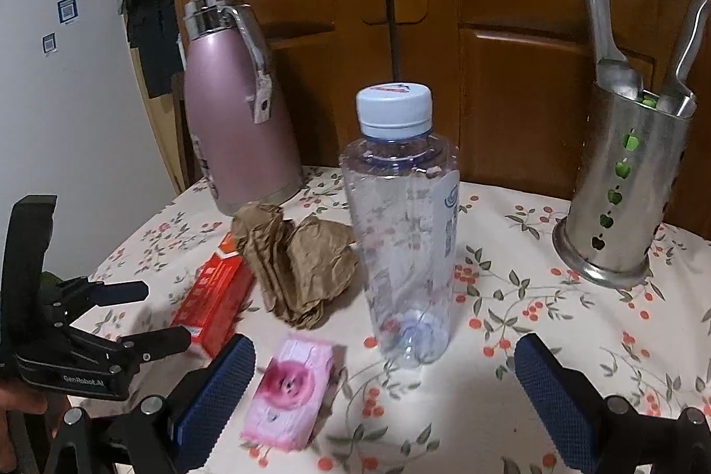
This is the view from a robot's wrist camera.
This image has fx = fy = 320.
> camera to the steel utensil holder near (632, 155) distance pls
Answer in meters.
0.190 meters
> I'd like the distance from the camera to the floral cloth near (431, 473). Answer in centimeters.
16.1 centimeters
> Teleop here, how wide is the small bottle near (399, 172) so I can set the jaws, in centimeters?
5.0 centimeters
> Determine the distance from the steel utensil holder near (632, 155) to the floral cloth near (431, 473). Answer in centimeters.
26.9 centimeters
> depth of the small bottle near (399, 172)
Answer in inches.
5.2 inches
